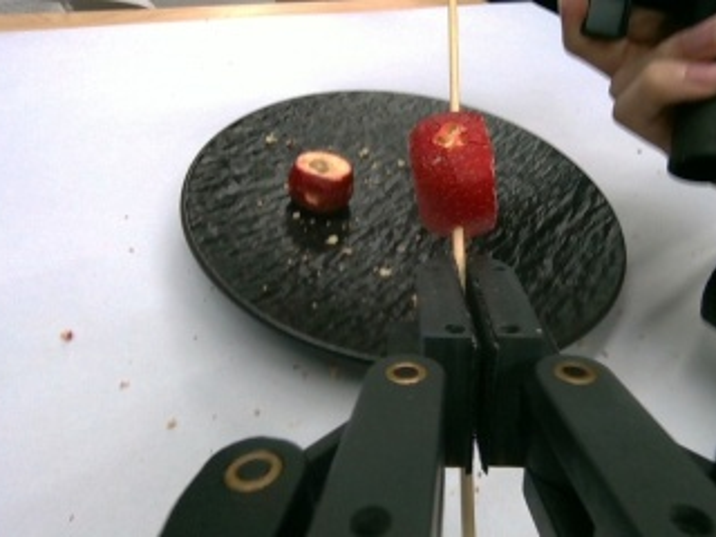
Question: In this image, which is closer: the round black textured plate at pixel [316, 271] or the red-skinned fruit chunk at pixel [450, 142]?
Answer: the red-skinned fruit chunk

Question: The red-skinned fruit chunk at pixel [450, 142] — how wide is it in reality? A rough figure will do.
Answer: approx. 2 centimetres

